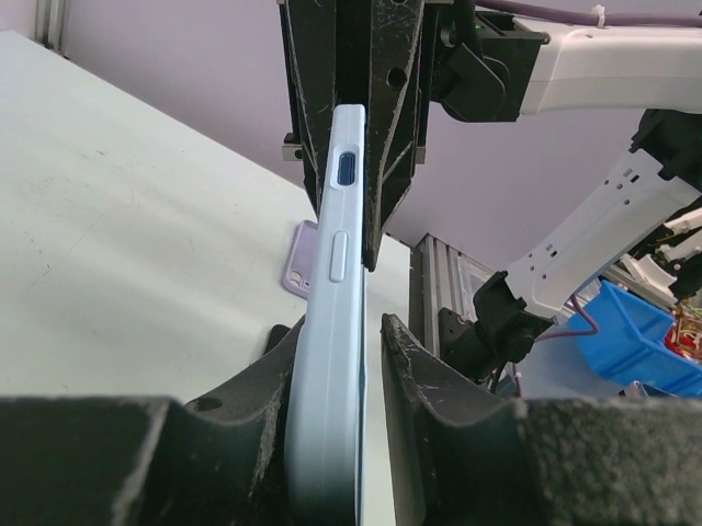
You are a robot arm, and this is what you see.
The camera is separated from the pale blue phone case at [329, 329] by 0.095 m.
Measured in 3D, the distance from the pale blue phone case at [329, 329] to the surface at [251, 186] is 0.595 m.
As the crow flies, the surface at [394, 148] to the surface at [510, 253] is 0.713 m.
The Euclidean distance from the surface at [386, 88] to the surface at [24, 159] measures 0.474 m.
